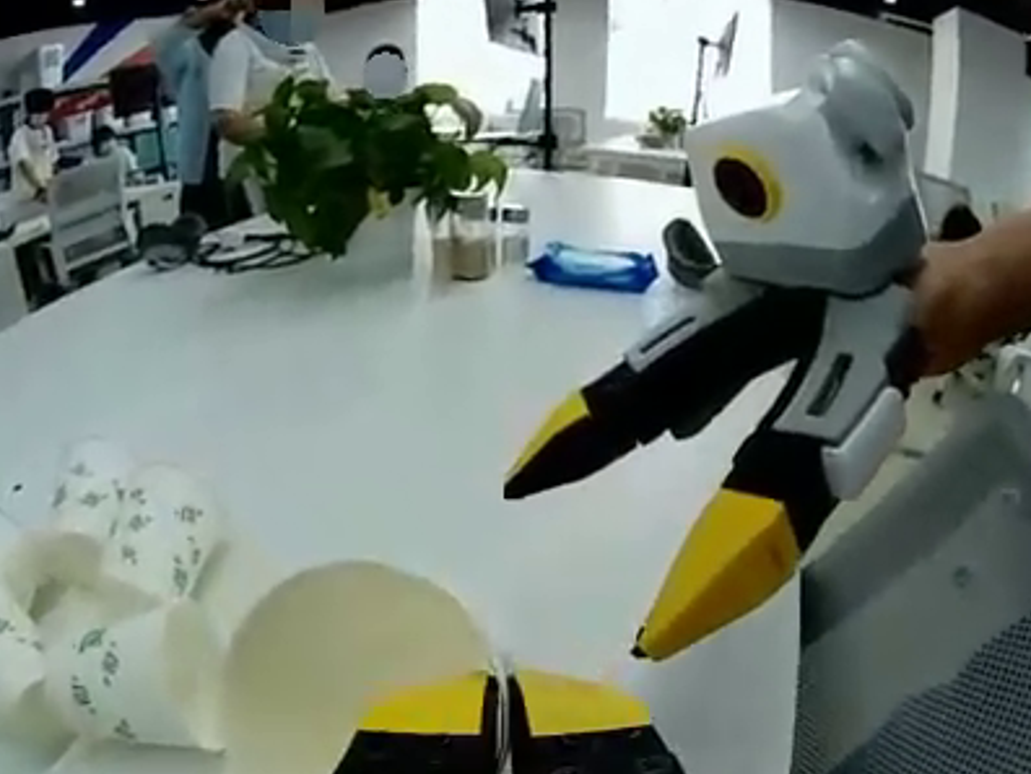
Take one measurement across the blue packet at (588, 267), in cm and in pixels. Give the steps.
Actual span ≈ 17.2 cm
Endpoints: (534, 260), (655, 276)
Span in pixels = √((655 − 534)² + (276 − 260)²) = 122 px
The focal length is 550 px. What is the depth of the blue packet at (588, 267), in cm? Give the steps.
Distance = focal length × actual span / span in pixels = 550 × 17.2 / 122 = 77.5 cm
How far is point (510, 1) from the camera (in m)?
1.695
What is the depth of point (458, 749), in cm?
7.5
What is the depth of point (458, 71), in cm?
494.6
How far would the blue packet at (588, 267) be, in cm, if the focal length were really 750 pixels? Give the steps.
Distance = focal length × actual span / span in pixels = 750 × 17.2 / 122 = 105.7 cm
